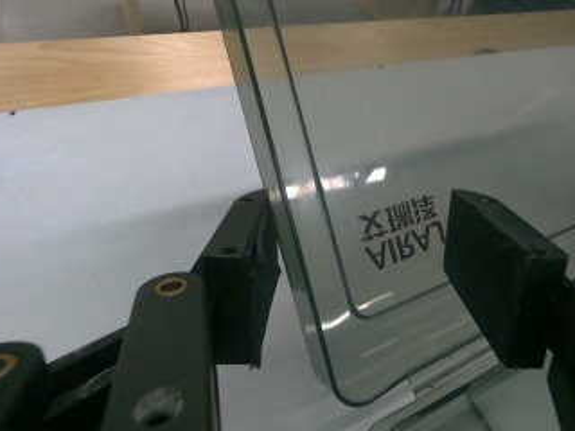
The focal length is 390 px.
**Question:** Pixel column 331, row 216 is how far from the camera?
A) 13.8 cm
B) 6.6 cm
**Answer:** A

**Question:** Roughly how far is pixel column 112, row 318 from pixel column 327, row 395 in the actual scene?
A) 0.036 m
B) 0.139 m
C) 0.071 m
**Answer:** C

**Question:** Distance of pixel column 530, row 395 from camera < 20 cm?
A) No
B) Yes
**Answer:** B

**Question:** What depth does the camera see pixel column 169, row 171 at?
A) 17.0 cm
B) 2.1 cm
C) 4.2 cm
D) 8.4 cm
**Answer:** A

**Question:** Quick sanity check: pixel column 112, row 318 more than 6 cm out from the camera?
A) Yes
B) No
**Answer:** A

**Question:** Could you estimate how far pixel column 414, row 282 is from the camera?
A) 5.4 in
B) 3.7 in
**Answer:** A

